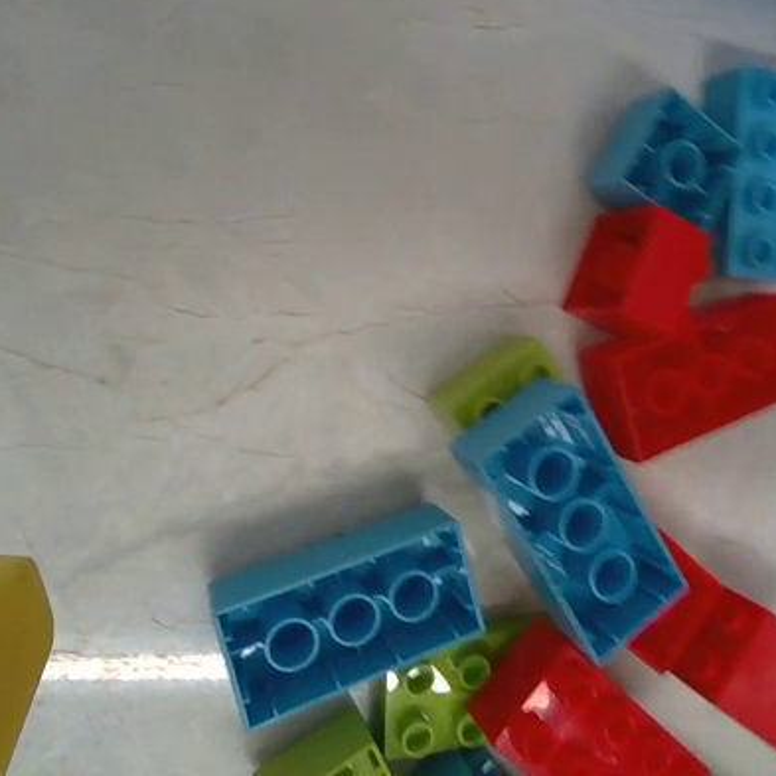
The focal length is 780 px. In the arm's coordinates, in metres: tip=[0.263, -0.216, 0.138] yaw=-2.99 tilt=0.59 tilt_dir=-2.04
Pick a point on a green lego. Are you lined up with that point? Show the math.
Green lego: pixel (518, 360)
Spot straight below the gripper: (262, 445)
Offset right in the picture ≈ 0.065 m
Offset up in the picture ≈ 0.021 m
Picture right, in the arm's axes = (cos(yaw), sin(yaw)) = (cos(-2.99), sin(-2.99)) = (-0.989, -0.151)
Picture up, in the arm's axes = (-sin(yaw), cos(yaw)) = (0.151, -0.989)
Move = offset right × picture right + offset up × picture up = 0.065 × (-0.989, -0.151) + 0.021 × (0.151, -0.989) = (-0.061, -0.031) m
Goal = tip + move = (0.263, -0.216) + (-0.061, -0.031) = (0.202, -0.247) m
Length of the move = √((-0.061)² + (-0.031)²) = 0.068 m
Lined up (within 0.02 m)? 0.068 ≥ 0.02, so no
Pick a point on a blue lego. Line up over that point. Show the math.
Blue lego: pixel (346, 609)
Spot straight below the gripper: (262, 445)
Offset right in the picture ≈ 0.018 m
Offset up in the picture ≈ -0.040 m
Picture right, in the arm's axes = (cos(yaw), sin(yaw)) = (cos(-2.99), sin(-2.99)) = (-0.989, -0.151)
Picture up, in the arm's axes = (-sin(yaw), cos(yaw)) = (0.151, -0.989)
Move = offset right × picture right + offset up × picture up = 0.018 × (-0.989, -0.151) + (-0.040) × (0.151, -0.989) = (-0.024, 0.037) m
Goal = tip + move = (0.263, -0.216) + (-0.024, 0.037) = (0.239, -0.179) m
Length of the move = √((-0.024)² + 0.037²) = 0.044 m
Already lined up (within 0.02 m)? 0.044 ≥ 0.02, so no
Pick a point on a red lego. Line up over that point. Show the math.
Red lego: pixel (644, 257)
Spot straight below the gripper: (262, 445)
Offset right in the picture ≈ 0.094 m
Offset up in the picture ≈ 0.048 m
Picture right, in the arm's axes = (cos(yaw), sin(yaw)) = (cos(-2.99), sin(-2.99)) = (-0.989, -0.151)
Picture up, in the arm's axes = (-sin(yaw), cos(yaw)) = (0.151, -0.989)
Move = offset right × picture right + offset up × picture up = 0.094 × (-0.989, -0.151) + 0.048 × (0.151, -0.989) = (-0.086, -0.062) m
Goal = tip + move = (0.263, -0.216) + (-0.086, -0.062) = (0.177, -0.278) m
Length of the move = √((-0.086)² + (-0.062)²) = 0.106 m
Already lined up (within 0.02 m)? 0.106 ≥ 0.02, so no
